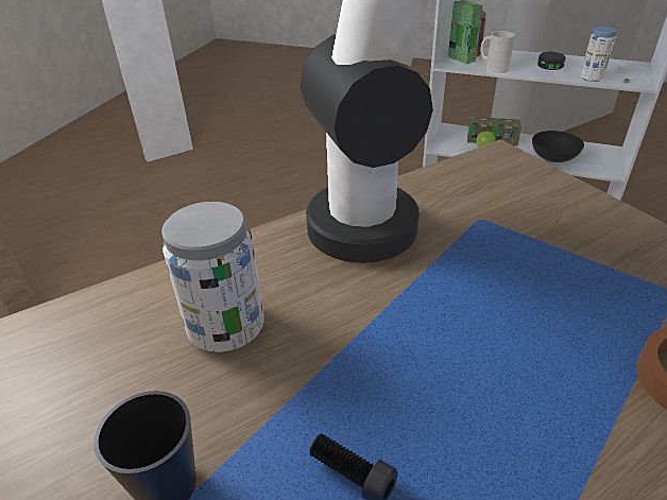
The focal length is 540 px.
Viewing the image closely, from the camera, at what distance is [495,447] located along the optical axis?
1.468 ft

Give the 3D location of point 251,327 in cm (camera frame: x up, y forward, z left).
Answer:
(-7.7, 53.2, 8.1)

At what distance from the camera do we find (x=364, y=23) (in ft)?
1.67

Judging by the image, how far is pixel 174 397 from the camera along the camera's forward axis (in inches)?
15.85

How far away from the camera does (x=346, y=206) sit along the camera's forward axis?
2.064 ft

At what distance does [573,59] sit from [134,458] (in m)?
1.91

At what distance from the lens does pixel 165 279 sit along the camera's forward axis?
0.63 meters

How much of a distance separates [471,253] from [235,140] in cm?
236.0

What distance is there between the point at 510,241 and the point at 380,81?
275mm

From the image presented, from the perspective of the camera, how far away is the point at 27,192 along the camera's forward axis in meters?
2.48

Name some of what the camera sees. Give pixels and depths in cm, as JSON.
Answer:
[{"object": "cup", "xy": [144, 444], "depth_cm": 42.6}, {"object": "bolt", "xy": [357, 469], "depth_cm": 40.9}, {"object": "jar", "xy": [214, 275], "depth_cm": 47.1}]

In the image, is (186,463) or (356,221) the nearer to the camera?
(186,463)

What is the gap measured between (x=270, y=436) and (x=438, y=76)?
171.9 centimetres

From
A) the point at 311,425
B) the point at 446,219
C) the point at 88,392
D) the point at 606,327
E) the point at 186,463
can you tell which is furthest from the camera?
the point at 446,219

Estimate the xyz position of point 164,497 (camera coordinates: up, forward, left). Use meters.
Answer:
(-0.180, 0.392, 0.123)

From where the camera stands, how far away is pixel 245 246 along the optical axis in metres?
0.48

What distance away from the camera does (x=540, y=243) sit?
2.168ft
